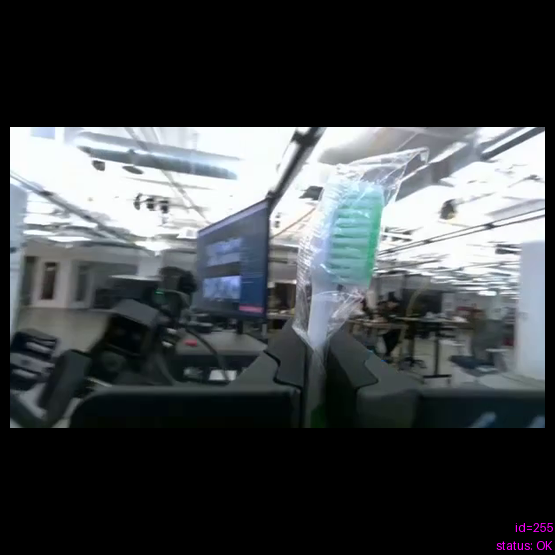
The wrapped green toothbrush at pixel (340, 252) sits 0.09 m from the camera.
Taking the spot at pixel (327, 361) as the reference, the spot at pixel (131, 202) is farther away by 4.61 m.
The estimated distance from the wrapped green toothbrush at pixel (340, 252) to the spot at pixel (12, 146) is 4.62 m.
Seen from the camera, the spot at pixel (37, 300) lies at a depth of 4.60 m.
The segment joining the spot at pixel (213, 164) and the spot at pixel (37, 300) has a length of 3.62 m.
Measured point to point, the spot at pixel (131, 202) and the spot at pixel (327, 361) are 5.34 m apart.
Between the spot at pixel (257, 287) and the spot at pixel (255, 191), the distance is 3.43 m.
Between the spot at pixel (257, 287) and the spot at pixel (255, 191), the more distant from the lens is the spot at pixel (255, 191).
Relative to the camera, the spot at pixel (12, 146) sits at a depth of 3.28 m.
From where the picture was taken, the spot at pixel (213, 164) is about 3.71 m away.
